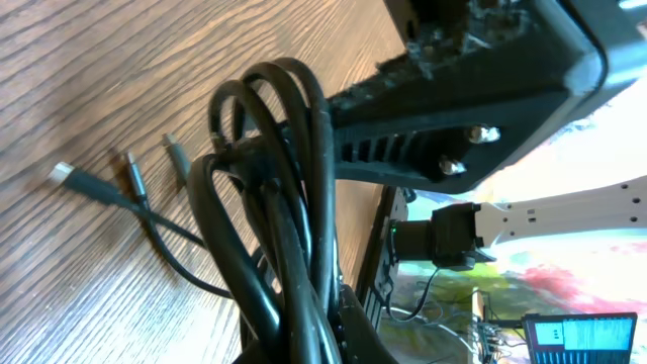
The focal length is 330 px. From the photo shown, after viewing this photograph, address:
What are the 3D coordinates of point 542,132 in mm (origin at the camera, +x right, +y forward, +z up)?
(52, 77, 12)

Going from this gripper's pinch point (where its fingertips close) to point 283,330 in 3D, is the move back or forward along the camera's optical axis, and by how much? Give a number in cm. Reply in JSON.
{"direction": "back", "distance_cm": 3.1}

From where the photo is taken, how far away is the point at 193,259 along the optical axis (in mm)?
247

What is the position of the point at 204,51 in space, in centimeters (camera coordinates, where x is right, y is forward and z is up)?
(-10.3, 28.0, 11.3)

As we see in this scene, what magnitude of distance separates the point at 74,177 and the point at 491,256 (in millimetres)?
437

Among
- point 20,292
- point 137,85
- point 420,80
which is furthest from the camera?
point 137,85

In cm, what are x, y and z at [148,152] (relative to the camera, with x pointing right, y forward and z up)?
(-12.2, 22.6, 2.1)

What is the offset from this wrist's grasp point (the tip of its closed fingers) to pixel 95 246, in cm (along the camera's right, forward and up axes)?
(-13.4, 9.7, -0.4)

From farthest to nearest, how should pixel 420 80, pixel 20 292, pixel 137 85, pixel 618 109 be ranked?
1. pixel 618 109
2. pixel 137 85
3. pixel 20 292
4. pixel 420 80

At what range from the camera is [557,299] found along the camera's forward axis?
1.406 metres

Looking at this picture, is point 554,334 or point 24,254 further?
point 554,334

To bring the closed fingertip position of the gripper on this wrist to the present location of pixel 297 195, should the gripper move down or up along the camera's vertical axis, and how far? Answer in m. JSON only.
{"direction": "up", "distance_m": 0.031}

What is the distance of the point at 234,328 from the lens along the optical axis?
10.75 inches

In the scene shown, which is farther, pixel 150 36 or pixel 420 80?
pixel 150 36

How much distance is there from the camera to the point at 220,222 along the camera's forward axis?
0.069 meters

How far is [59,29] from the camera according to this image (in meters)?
0.189

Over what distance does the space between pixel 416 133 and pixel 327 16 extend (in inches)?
17.59

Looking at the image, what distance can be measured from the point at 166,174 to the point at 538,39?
235 mm

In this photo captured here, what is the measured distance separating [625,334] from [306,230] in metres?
1.703

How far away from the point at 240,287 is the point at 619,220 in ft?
1.320

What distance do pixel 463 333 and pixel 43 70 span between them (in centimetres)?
154.3

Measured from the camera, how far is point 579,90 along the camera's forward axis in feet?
0.201

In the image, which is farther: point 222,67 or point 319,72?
point 319,72

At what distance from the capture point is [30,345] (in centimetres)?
16.3

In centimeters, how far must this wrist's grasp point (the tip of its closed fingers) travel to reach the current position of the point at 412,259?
42.1

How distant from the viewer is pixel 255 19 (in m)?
0.342

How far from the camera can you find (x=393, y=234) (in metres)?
0.510
